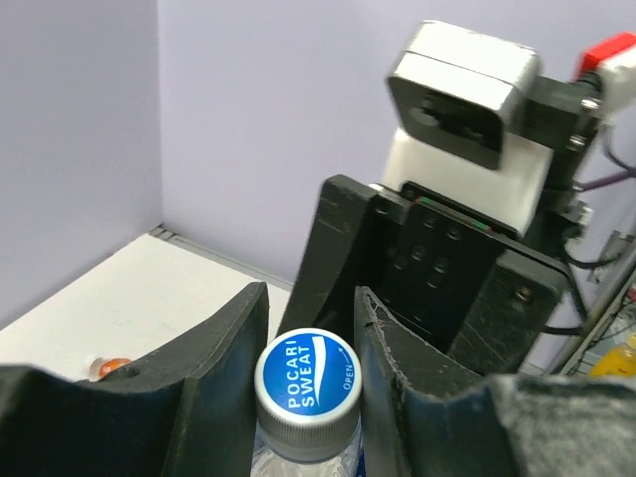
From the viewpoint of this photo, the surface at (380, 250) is 0.182 meters away.
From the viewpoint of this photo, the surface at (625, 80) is 0.133 meters away.
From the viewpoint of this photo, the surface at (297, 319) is 0.180 meters away.
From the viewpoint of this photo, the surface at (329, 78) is 0.847 meters away.
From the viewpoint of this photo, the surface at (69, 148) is 0.824 meters away.
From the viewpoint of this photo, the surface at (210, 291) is 0.995 meters away.
